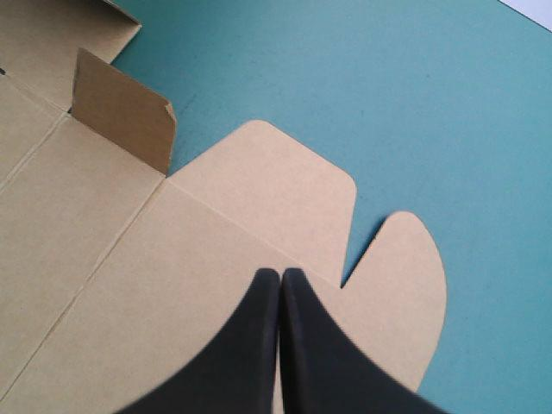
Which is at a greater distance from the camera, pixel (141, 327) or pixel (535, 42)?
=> pixel (535, 42)
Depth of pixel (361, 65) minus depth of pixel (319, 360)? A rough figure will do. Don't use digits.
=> thirty-seven centimetres
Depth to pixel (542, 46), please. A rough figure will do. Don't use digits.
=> fifty centimetres
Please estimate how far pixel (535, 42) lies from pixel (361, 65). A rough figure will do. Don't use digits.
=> twenty-two centimetres
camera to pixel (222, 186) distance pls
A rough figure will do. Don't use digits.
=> thirty-eight centimetres
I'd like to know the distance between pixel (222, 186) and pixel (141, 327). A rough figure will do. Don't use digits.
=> thirteen centimetres
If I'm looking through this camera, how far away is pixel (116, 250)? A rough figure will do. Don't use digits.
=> thirty-five centimetres
